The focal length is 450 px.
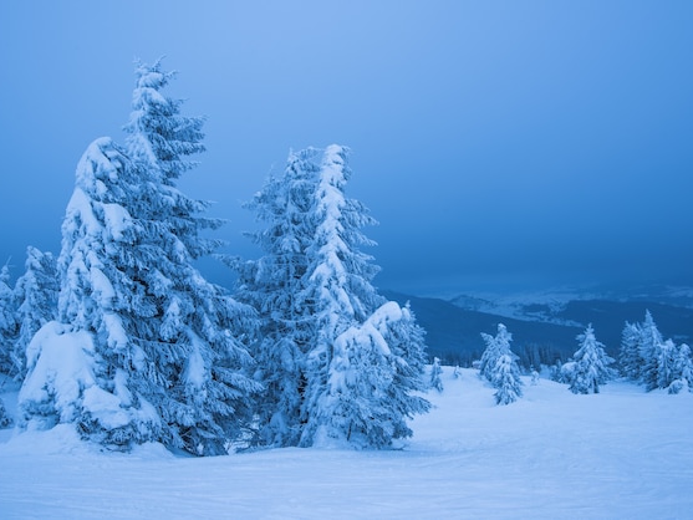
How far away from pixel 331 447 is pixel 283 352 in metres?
4.04

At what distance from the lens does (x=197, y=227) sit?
51.1ft

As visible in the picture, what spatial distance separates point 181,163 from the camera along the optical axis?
608 inches

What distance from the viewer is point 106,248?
12.4 metres

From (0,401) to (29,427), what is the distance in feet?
74.2

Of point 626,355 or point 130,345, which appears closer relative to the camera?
point 130,345

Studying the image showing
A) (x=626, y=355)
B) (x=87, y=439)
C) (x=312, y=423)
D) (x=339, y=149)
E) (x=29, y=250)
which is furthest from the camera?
(x=626, y=355)

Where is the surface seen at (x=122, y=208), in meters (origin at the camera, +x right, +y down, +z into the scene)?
(-6.30, -1.45, 12.74)

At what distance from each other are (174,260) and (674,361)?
66.8 metres

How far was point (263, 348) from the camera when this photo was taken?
17.1 metres

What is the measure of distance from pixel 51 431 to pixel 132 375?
87.2 inches

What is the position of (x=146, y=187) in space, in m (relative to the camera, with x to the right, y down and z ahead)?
(-6.16, -2.24, 13.93)

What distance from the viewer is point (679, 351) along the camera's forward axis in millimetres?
58465

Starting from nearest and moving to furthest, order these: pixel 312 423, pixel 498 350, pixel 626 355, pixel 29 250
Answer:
pixel 312 423
pixel 29 250
pixel 498 350
pixel 626 355

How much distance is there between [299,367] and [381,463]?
5701 millimetres

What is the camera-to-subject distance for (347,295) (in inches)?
627

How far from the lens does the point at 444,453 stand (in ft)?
50.1

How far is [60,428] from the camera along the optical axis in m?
11.3

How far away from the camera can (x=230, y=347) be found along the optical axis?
14.7 m

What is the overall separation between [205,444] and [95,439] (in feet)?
12.8

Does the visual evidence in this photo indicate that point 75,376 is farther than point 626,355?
No

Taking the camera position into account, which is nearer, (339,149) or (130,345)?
(130,345)

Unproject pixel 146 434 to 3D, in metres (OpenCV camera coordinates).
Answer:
(-5.20, 4.54, 11.75)
